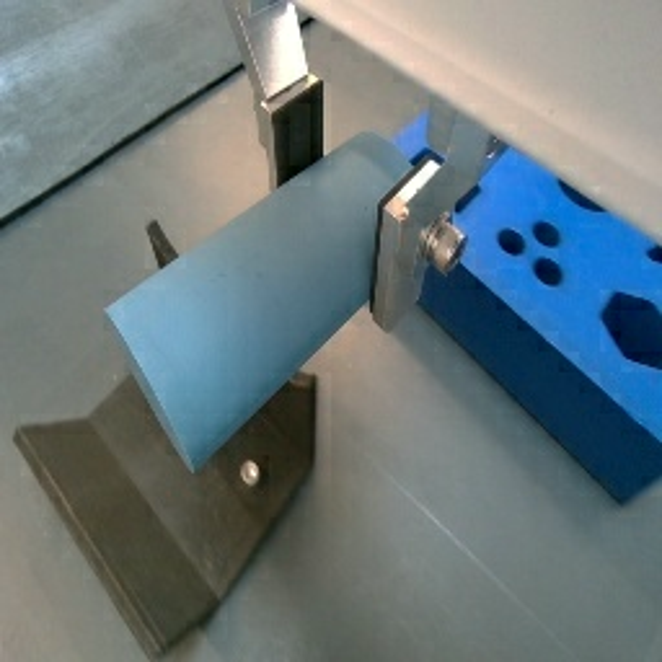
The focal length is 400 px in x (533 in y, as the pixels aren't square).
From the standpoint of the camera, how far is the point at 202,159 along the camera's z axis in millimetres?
369

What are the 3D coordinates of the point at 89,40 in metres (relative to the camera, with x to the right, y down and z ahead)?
(-0.208, -0.194, 0.354)

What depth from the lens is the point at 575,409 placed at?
23.4cm

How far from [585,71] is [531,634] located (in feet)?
0.725

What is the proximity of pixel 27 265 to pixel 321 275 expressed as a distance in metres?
0.293

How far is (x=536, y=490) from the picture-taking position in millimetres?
241

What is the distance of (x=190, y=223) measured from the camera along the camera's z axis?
33.2 centimetres

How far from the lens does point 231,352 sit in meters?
0.109

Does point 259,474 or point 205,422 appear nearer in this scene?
point 205,422

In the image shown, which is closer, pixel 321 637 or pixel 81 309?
pixel 321 637

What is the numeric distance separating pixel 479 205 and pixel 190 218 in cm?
22.6

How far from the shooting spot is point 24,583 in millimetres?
210

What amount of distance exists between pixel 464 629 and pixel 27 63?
17.37 inches

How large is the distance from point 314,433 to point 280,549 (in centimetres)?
5.3

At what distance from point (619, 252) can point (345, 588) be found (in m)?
0.236

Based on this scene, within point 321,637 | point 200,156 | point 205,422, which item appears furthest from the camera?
point 200,156

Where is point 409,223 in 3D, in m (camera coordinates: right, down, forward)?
(0.024, -0.023, 0.114)

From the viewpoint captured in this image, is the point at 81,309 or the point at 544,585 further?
the point at 81,309

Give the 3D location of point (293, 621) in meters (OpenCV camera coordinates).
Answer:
(-0.015, 0.112, 0.206)

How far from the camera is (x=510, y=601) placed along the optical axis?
213mm

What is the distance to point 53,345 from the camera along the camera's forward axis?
27.5cm

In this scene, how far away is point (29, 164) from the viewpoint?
32.8 centimetres

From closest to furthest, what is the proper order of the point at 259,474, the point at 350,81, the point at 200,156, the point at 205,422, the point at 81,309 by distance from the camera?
the point at 205,422 < the point at 259,474 < the point at 81,309 < the point at 200,156 < the point at 350,81
